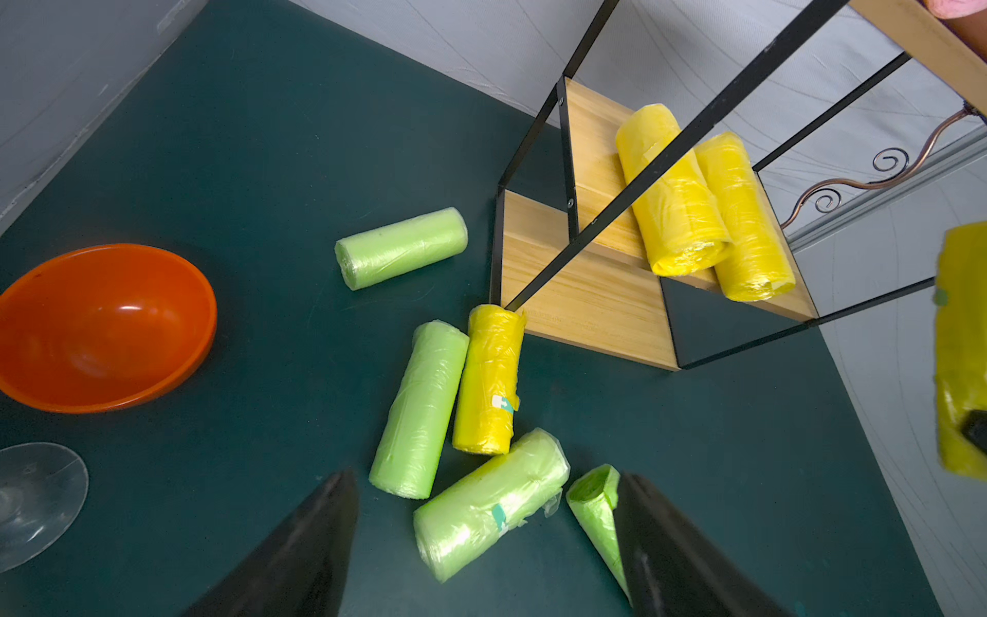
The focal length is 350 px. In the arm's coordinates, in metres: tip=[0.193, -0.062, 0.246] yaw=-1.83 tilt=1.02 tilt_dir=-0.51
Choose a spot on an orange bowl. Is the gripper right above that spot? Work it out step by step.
Orange bowl: pixel (108, 318)
Going straight down, the gripper lands at: (383, 499)
Offset right in the image ≈ -0.216 m
Offset up in the image ≈ 0.109 m
Image right, in the arm's axes = (cos(yaw), sin(yaw)) = (cos(-1.83), sin(-1.83)) = (-0.256, -0.967)
Image up, in the arm's axes = (-sin(yaw), cos(yaw)) = (0.967, -0.256)
Move = offset right × image right + offset up × image up = -0.216 × (-0.256, -0.967) + 0.109 × (0.967, -0.256) = (0.161, 0.181) m
New position = tip + move = (0.193, -0.062) + (0.161, 0.181) = (0.354, 0.119) m
Length of the move = √(0.161² + 0.181²) = 0.242 m
Lined up (within 0.02 m)? 0.242 ≥ 0.02, so no
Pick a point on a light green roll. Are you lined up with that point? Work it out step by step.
Light green roll: pixel (488, 504)
Going straight down, the gripper lands at: (383, 499)
Offset right in the image ≈ 0.077 m
Offset up in the image ≈ -0.003 m
Image right, in the arm's axes = (cos(yaw), sin(yaw)) = (cos(-1.83), sin(-1.83)) = (-0.256, -0.967)
Image up, in the arm's axes = (-sin(yaw), cos(yaw)) = (0.967, -0.256)
Move = offset right × image right + offset up × image up = 0.077 × (-0.256, -0.967) + (-0.003) × (0.967, -0.256) = (-0.023, -0.074) m
New position = tip + move = (0.193, -0.062) + (-0.023, -0.074) = (0.170, -0.136) m
Length of the move = √((-0.023)² + (-0.074)²) = 0.077 m
Lined up (within 0.02 m)? 0.077 ≥ 0.02, so no
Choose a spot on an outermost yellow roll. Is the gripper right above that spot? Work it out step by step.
Outermost yellow roll: pixel (755, 275)
Going straight down, the gripper lands at: (383, 499)
Offset right in the image ≈ 0.231 m
Offset up in the image ≈ 0.140 m
Image right, in the arm's axes = (cos(yaw), sin(yaw)) = (cos(-1.83), sin(-1.83)) = (-0.256, -0.967)
Image up, in the arm's axes = (-sin(yaw), cos(yaw)) = (0.967, -0.256)
Move = offset right × image right + offset up × image up = 0.231 × (-0.256, -0.967) + 0.140 × (0.967, -0.256) = (0.076, -0.259) m
New position = tip + move = (0.193, -0.062) + (0.076, -0.259) = (0.269, -0.321) m
Length of the move = √(0.076² + (-0.259)²) = 0.270 m
Lined up (within 0.02 m)? 0.270 ≥ 0.02, so no
